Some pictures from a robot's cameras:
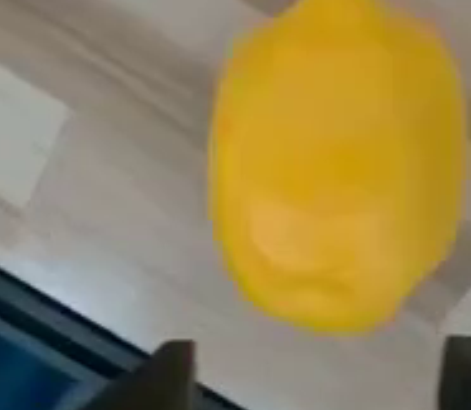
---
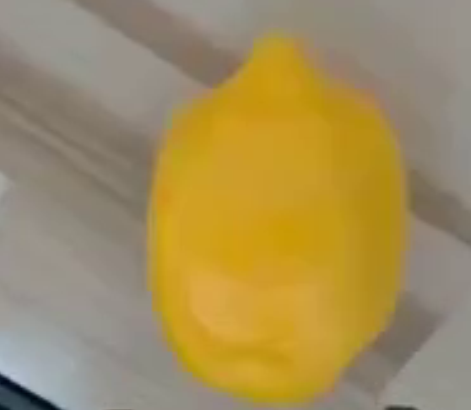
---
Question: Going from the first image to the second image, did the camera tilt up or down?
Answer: Up.

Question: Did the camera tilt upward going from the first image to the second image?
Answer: Yes.

